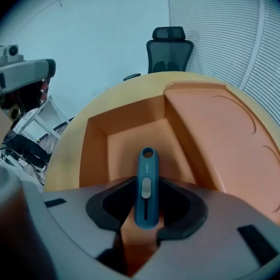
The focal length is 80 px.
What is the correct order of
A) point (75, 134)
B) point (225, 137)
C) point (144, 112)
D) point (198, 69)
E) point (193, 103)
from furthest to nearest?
point (198, 69), point (75, 134), point (144, 112), point (193, 103), point (225, 137)

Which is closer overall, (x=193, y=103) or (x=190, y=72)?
(x=193, y=103)

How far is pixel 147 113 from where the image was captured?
14.3 centimetres

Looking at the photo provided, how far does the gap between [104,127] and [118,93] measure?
0.678 feet

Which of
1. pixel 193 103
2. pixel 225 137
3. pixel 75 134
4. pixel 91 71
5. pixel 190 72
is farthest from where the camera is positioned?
pixel 91 71

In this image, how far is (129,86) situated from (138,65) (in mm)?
1321

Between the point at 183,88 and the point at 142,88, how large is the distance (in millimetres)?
213

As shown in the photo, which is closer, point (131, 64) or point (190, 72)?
point (190, 72)

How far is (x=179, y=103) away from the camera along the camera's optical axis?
0.10 meters

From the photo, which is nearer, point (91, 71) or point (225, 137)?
point (225, 137)

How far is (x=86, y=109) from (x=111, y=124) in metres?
0.21

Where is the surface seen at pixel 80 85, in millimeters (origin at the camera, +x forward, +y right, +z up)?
(1158, -1080, 943)

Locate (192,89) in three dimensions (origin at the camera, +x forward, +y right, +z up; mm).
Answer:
(110, 88, 87)

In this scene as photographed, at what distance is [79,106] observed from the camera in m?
1.47

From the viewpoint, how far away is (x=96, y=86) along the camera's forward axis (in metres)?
1.27

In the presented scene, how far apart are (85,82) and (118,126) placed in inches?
65.61

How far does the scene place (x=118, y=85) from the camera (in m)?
0.34

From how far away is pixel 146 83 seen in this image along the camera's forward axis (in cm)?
30.0

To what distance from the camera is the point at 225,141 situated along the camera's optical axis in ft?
0.20

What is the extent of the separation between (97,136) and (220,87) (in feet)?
0.83

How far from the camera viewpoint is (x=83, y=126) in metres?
0.22

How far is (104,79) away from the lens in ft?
3.95

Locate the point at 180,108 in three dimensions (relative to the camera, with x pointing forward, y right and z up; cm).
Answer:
(9.5, 5.2, 4.2)
